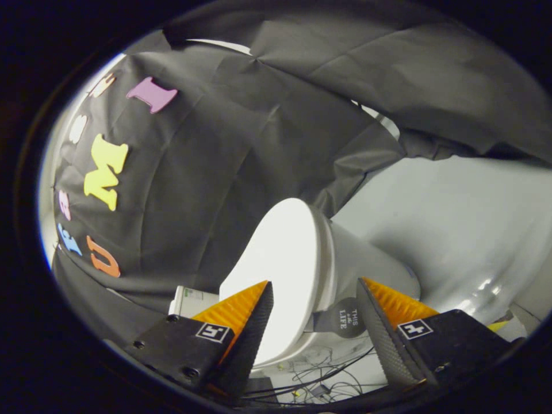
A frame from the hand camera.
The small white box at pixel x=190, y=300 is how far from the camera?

About 49.0 cm.

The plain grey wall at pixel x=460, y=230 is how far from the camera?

About 30.8 cm.

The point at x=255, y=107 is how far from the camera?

About 75.8 cm.

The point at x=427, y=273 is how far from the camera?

About 35.9 cm.

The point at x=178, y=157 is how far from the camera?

About 80.0 cm.

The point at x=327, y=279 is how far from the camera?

About 18.8 cm.

